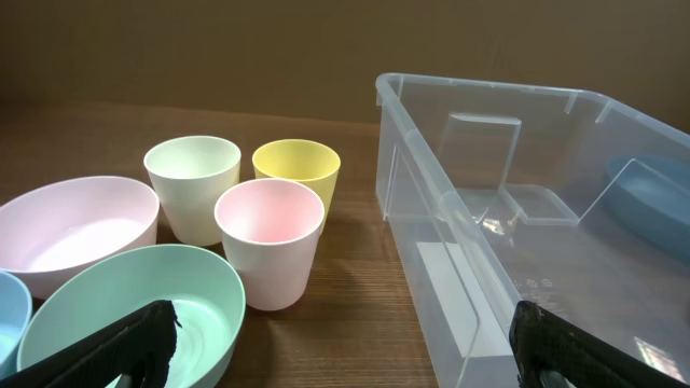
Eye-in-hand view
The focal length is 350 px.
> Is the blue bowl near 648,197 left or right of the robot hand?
Right
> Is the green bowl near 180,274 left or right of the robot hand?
Left
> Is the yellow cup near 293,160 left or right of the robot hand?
Left
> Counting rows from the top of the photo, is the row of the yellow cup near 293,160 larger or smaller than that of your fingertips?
Smaller
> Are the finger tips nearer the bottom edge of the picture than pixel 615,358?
No
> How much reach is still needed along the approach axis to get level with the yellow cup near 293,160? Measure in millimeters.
Approx. 250 millimeters
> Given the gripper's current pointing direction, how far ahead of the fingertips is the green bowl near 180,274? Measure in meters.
Approx. 0.138 meters
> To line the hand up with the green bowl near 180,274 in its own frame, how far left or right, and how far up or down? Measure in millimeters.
Left 124 millimeters, down 97 millimeters
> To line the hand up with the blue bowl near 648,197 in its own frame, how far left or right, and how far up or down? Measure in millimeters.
Right 297 millimeters, down 80 millimeters
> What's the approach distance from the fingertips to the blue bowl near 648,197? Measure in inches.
Approx. 9.2 inches
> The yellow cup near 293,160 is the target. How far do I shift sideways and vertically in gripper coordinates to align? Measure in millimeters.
Left 51 millimeters, down 48 millimeters
